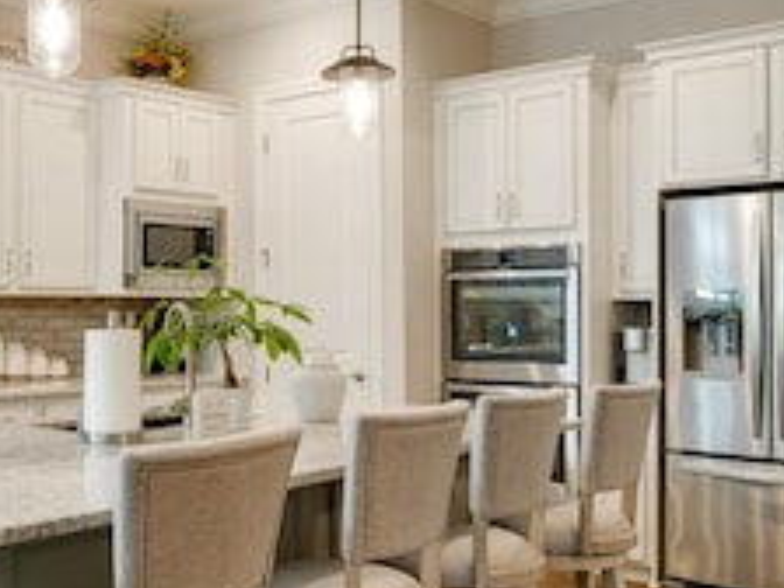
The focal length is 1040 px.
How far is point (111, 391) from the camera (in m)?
2.855
